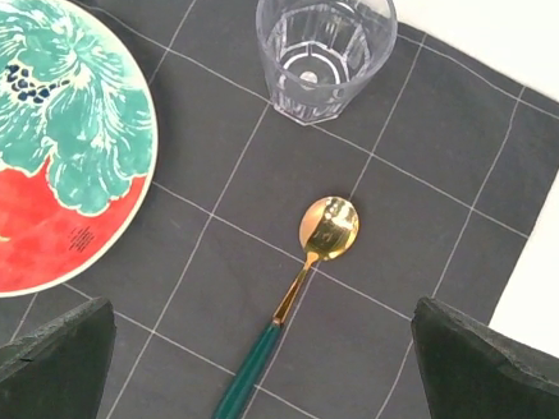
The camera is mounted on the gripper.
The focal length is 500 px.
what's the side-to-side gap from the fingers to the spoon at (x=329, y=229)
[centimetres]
right: 4.6
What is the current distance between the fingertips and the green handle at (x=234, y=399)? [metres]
0.222
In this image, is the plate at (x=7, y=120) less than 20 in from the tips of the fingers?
yep
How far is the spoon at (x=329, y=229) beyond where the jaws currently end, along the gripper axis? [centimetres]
15.3
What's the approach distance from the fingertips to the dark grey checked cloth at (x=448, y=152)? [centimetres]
21.6
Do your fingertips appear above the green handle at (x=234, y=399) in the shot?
yep
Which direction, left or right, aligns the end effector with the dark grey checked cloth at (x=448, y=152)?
right
